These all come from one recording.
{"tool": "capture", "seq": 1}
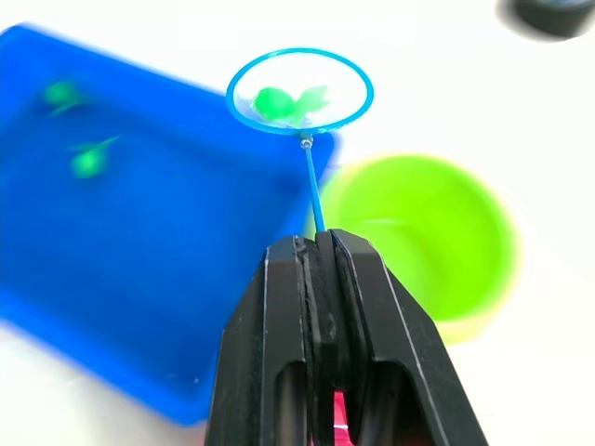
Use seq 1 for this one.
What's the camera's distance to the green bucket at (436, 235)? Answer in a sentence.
By my estimate, the green bucket at (436, 235) is 24.3 cm from the camera.
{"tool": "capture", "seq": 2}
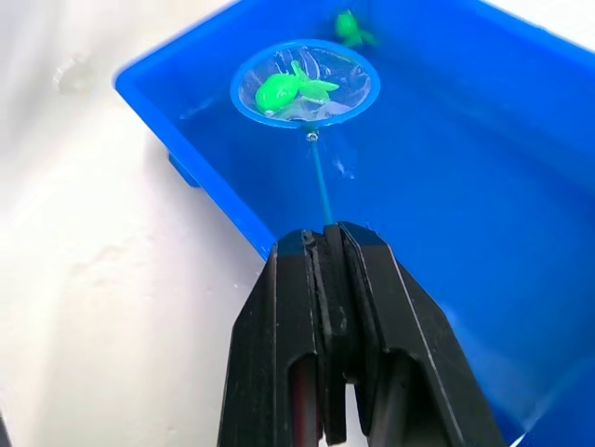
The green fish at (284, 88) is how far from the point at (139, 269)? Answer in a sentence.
The estimated distance from the green fish at (284, 88) to the point at (139, 269) is 14.9 cm.
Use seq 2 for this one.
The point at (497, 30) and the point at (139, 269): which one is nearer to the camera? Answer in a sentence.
From the camera's viewpoint, the closer of the point at (497, 30) and the point at (139, 269) is the point at (497, 30).
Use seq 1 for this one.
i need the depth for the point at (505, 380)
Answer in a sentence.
The distance between the lens and the point at (505, 380) is 23.6 cm.
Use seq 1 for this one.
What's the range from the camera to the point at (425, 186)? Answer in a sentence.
The point at (425, 186) lies at roughly 23.6 cm from the camera.
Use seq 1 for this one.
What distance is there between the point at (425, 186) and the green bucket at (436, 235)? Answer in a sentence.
The point at (425, 186) and the green bucket at (436, 235) sit about 3.5 cm from each other.
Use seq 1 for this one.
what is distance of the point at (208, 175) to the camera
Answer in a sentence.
The distance between the camera and the point at (208, 175) comes out to 29.4 cm.
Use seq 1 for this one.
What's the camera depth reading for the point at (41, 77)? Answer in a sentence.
The point at (41, 77) has a depth from the camera of 30.6 cm.
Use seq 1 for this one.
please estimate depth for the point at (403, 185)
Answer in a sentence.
The image puts the point at (403, 185) at a depth of 23.8 cm.
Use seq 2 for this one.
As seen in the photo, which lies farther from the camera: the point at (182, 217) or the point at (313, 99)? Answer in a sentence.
Between the point at (182, 217) and the point at (313, 99), the one lying at greater depth is the point at (182, 217).
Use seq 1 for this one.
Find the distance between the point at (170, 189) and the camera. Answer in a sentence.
The range from the camera to the point at (170, 189) is 28.7 cm.
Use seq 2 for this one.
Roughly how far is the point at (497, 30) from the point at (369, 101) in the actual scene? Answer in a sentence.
The segment joining the point at (497, 30) and the point at (369, 101) has a length of 9.4 cm.
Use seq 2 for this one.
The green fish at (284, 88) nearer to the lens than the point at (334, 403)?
No.
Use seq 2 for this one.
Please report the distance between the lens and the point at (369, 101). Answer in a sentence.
Seen from the camera, the point at (369, 101) lies at a depth of 18.6 cm.
